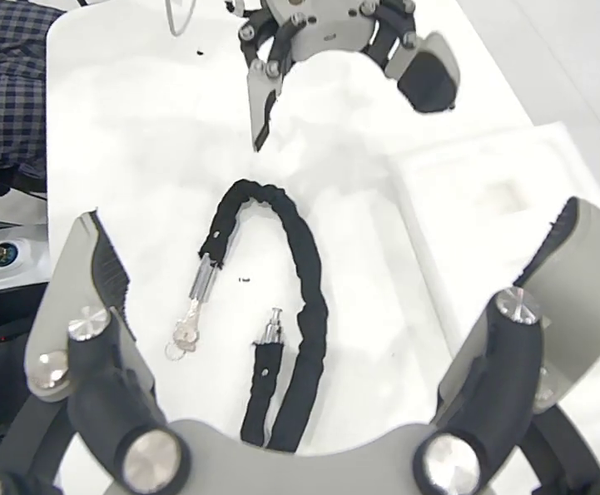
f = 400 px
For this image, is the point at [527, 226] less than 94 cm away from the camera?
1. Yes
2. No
1. Yes
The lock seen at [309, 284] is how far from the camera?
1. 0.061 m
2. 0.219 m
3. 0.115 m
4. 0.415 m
4. 0.415 m
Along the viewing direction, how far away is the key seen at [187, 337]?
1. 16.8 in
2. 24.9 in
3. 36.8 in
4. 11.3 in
1. 16.8 in
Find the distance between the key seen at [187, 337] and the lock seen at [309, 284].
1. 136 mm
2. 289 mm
1. 136 mm
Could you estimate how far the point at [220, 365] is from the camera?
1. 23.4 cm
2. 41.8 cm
2. 41.8 cm
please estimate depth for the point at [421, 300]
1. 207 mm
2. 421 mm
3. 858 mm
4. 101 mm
2. 421 mm
